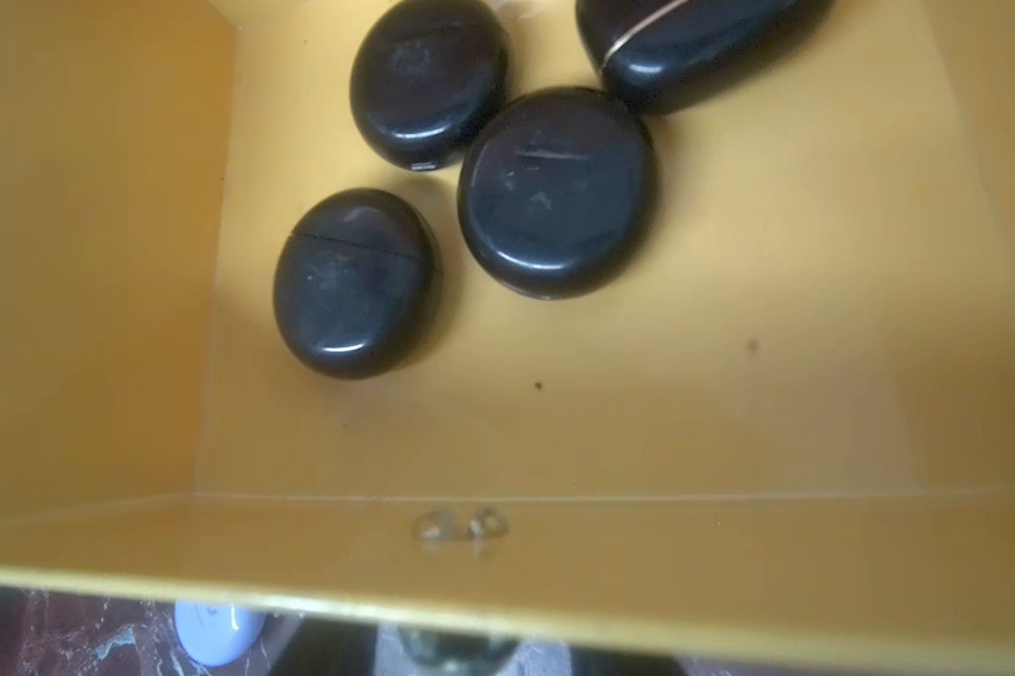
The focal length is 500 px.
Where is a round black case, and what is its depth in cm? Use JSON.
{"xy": [557, 188], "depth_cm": 11.1}
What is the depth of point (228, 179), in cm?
17.0
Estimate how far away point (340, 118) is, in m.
0.159
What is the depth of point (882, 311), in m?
0.101
